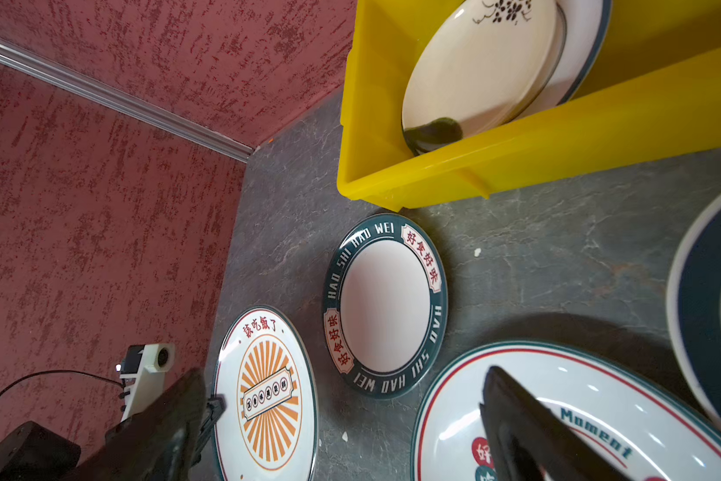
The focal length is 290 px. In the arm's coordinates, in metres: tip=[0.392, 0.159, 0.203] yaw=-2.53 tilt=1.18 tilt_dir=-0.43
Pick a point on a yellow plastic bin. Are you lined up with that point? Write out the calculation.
Yellow plastic bin: at (670, 92)
Going straight down, the gripper lands at: (542, 385)
Gap right in the picture ≈ 0.103 m
Gap up in the picture ≈ 0.102 m
Picture right, in the arm's axes = (cos(yaw), sin(yaw)) = (cos(-2.53), sin(-2.53)) = (-0.819, -0.574)
Picture up, in the arm's axes = (-sin(yaw), cos(yaw)) = (0.574, -0.819)
Move = gap right * picture right + gap up * picture up = 0.103 * (-0.819, -0.574) + 0.102 * (0.574, -0.819) = (-0.026, -0.143) m
Target = tip + move = (0.392, 0.159) + (-0.026, -0.143) = (0.366, 0.016) m
Distance to move = sqrt((-0.026)^2 + (-0.143)^2) = 0.145 m
Lined up (within 0.02 m)? 0.145 >= 0.02, so no
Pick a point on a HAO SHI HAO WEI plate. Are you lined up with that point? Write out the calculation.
HAO SHI HAO WEI plate: at (386, 298)
Going straight down, the gripper lands at: (542, 385)
Gap right in the picture ≈ -0.138 m
Gap up in the picture ≈ 0.077 m
Picture right, in the arm's axes = (cos(yaw), sin(yaw)) = (cos(-2.53), sin(-2.53)) = (-0.819, -0.574)
Picture up, in the arm's axes = (-sin(yaw), cos(yaw)) = (0.574, -0.819)
Move = gap right * picture right + gap up * picture up = -0.138 * (-0.819, -0.574) + 0.077 * (0.574, -0.819) = (0.157, 0.016) m
Target = tip + move = (0.392, 0.159) + (0.157, 0.016) = (0.549, 0.175) m
Distance to move = sqrt(0.157^2 + 0.016^2) = 0.158 m
Lined up (within 0.02 m)? 0.158 >= 0.02, so no
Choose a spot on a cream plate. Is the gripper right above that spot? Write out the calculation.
Cream plate: at (482, 65)
Going straight down, the gripper lands at: (542, 385)
Gap right in the picture ≈ 0.023 m (as if seen from straight overhead; perspective puts the point's pixel left of the landing spot)
Gap up in the picture ≈ 0.252 m
Picture right, in the arm's axes = (cos(yaw), sin(yaw)) = (cos(-2.53), sin(-2.53)) = (-0.819, -0.574)
Picture up, in the arm's axes = (-sin(yaw), cos(yaw)) = (0.574, -0.819)
Move = gap right * picture right + gap up * picture up = 0.023 * (-0.819, -0.574) + 0.252 * (0.574, -0.819) = (0.126, -0.220) m
Target = tip + move = (0.392, 0.159) + (0.126, -0.220) = (0.518, -0.061) m
Distance to move = sqrt(0.126^2 + (-0.220)^2) = 0.254 m
Lined up (within 0.02 m)? 0.254 >= 0.02, so no
